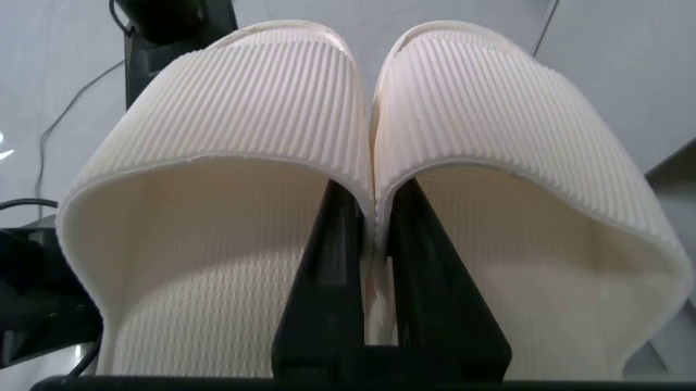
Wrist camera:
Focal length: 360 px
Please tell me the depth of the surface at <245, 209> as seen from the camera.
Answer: 129mm.
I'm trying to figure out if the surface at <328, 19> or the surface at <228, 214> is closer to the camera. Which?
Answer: The surface at <228, 214>.
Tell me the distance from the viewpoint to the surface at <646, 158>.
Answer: 470mm.
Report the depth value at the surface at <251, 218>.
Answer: 127mm.
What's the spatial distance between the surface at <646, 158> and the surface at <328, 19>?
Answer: 820mm.
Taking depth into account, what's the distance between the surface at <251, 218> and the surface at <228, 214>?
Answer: 8mm.
